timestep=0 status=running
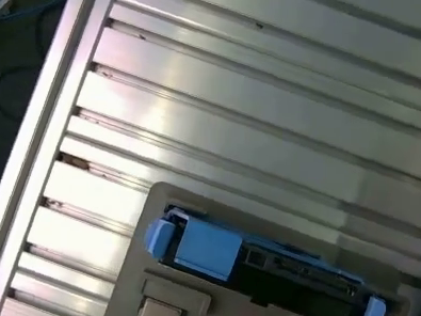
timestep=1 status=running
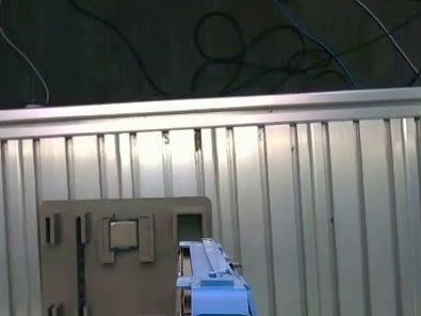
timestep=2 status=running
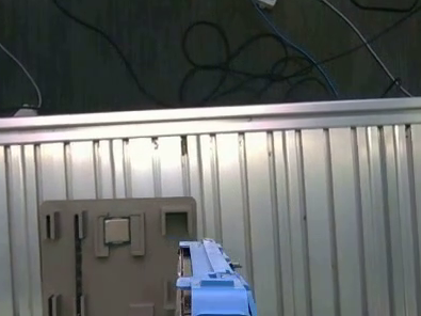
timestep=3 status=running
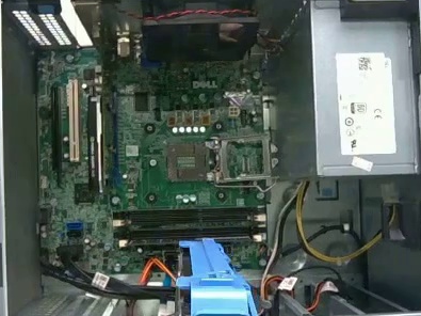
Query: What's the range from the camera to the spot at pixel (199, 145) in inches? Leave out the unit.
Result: 18.0
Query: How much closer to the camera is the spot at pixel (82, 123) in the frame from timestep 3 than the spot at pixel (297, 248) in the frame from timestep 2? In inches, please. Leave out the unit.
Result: 5.7
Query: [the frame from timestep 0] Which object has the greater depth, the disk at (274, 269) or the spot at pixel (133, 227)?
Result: spot at pixel (133, 227)
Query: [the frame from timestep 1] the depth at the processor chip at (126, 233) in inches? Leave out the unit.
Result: 19.5
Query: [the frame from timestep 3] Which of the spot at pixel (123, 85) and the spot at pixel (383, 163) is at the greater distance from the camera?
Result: spot at pixel (123, 85)
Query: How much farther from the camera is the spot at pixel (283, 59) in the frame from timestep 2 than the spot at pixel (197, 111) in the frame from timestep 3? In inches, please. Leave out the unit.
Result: 40.3
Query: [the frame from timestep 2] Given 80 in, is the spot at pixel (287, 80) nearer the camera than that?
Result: yes
